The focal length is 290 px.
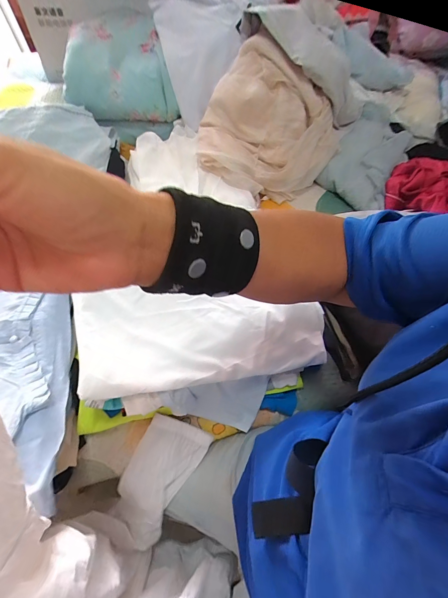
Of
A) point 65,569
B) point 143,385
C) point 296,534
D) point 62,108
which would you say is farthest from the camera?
point 62,108

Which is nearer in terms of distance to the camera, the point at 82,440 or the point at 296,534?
the point at 296,534

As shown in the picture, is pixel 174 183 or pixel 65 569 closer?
pixel 65 569

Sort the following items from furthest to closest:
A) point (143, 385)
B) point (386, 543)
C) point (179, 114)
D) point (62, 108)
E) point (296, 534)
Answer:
point (179, 114), point (62, 108), point (143, 385), point (296, 534), point (386, 543)

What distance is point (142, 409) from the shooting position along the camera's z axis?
0.397 metres

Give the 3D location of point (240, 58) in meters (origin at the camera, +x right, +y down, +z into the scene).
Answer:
(0.037, -0.543, 0.662)

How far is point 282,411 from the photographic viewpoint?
479mm

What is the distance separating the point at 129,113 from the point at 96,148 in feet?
0.500

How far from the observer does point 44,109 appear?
25.20 inches

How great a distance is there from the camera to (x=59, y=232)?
121mm

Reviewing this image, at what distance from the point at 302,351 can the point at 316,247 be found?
0.750 feet

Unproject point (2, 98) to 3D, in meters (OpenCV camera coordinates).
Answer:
(-0.726, -0.656, 0.960)

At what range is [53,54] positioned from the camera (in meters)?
0.951

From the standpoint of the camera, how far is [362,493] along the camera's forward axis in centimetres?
19.9

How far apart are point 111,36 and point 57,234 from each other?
35.36 inches

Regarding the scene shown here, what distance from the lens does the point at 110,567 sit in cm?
33.0

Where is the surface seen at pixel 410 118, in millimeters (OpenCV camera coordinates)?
(542, -523, 850)

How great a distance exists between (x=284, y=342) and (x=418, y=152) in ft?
2.183

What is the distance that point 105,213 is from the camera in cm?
12.3

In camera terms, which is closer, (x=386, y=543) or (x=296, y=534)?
(x=386, y=543)

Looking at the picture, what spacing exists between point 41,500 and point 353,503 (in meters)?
0.314

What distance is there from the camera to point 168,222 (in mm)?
144

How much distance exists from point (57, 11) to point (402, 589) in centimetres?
135.5
